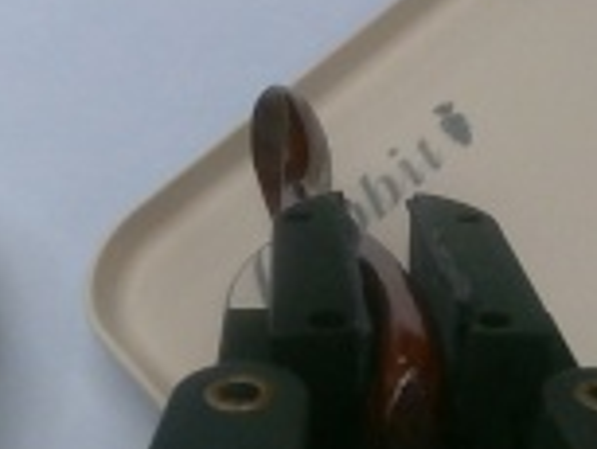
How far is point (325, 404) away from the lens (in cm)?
8.4

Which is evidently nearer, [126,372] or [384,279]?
[384,279]

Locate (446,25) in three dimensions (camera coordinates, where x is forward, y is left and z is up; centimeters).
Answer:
(29.6, -5.1, 6.8)

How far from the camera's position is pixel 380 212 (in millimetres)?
254

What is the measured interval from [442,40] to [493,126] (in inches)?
1.75

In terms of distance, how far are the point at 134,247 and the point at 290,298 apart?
181 mm

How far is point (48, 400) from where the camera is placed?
0.807 ft

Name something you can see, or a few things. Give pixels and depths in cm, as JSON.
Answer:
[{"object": "glossy spoon", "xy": [396, 357], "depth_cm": 9.1}]

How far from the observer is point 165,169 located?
29.5 cm

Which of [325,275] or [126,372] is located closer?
[325,275]

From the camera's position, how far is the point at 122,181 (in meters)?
0.296

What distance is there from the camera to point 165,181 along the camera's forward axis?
0.268 meters

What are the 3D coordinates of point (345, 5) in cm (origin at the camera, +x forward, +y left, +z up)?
(32.5, -1.8, 8.1)

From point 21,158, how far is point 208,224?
0.303 ft

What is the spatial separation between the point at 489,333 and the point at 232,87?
24.0 cm

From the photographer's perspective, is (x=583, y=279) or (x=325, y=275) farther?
(x=583, y=279)

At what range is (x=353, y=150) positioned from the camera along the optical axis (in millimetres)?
272

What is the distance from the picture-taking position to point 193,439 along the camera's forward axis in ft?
0.231
